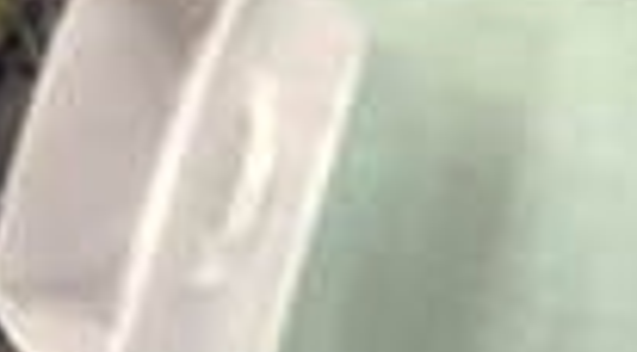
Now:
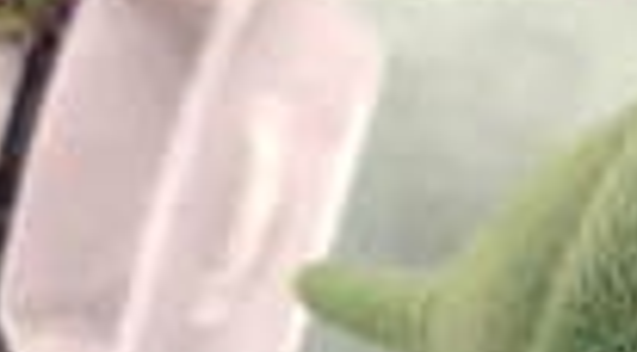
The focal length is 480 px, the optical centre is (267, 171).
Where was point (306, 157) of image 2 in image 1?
[296, 131]
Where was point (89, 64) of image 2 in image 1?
[87, 45]
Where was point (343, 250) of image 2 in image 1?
[326, 221]
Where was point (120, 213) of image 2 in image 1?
[107, 195]
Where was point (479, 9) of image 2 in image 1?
[452, 0]
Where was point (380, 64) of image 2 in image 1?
[362, 51]
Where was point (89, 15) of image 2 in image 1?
[84, 2]
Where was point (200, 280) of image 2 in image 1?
[201, 240]
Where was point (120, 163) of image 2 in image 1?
[108, 146]
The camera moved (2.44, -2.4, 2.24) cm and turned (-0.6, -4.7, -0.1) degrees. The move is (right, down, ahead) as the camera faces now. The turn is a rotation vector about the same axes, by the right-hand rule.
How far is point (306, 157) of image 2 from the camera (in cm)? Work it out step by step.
Match in image 1: (296, 131)
Lens distortion: small
Corrected for the turn = (296, 131) rotated by (0.6, 4.7, 0.1) degrees = (336, 126)
Parallax in y = 126 − 157 = -31 px
Pixels from centre = 126 − 171 = -45 px
Depth = (focal length × move down − pixels from centre × move ahead) ÷ parallax = (480 × (-2.4) − (-45) × 2.24) ÷ (-31) = (-1152 − (-100.8)) ÷ (-31) = -1051.2 ÷ (-31) = 33.9 cm
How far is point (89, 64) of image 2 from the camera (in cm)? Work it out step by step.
Match in image 1: (87, 45)
Lens distortion: too large to triangulate
Depth ≈ 44.8 cm
